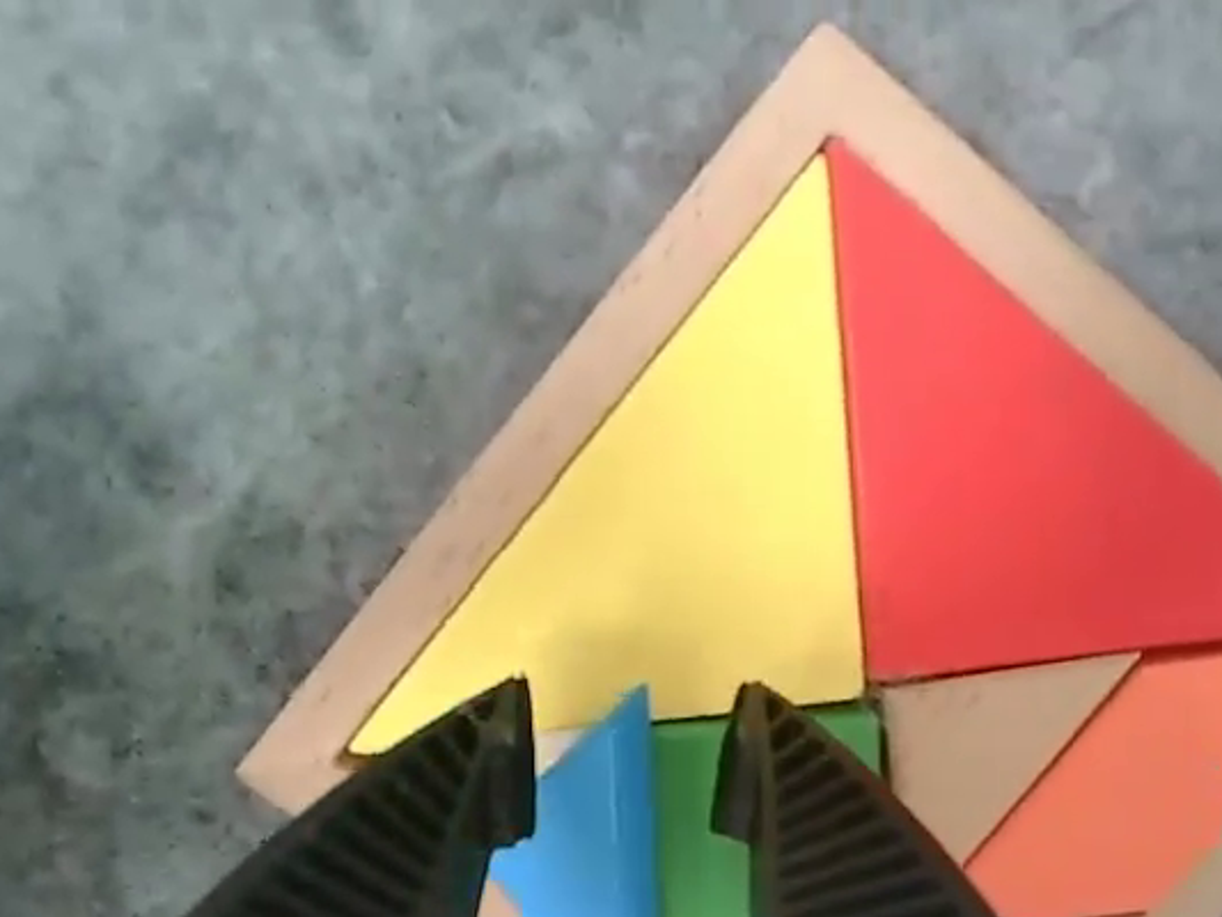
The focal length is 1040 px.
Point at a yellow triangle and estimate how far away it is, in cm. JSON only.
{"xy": [666, 528], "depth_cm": 13.5}
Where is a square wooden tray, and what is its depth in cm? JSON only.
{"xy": [551, 448], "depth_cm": 13.3}
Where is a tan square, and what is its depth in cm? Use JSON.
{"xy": [998, 746], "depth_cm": 14.1}
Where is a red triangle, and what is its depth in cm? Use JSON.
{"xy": [1009, 482], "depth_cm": 13.4}
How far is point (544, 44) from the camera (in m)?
0.136
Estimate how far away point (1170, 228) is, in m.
0.137
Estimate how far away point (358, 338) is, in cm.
13.9
